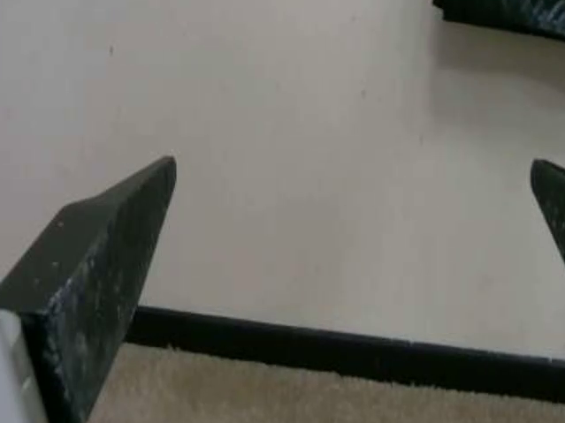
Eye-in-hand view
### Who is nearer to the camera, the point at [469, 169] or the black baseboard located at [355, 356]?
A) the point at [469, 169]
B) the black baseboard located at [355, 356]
A

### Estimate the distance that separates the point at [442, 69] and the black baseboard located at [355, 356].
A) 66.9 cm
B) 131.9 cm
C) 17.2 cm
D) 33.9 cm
D

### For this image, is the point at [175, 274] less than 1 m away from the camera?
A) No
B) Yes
B

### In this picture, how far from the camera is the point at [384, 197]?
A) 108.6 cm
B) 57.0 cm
B

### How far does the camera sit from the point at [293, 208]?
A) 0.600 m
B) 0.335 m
A

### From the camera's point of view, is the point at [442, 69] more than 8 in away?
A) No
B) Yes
B

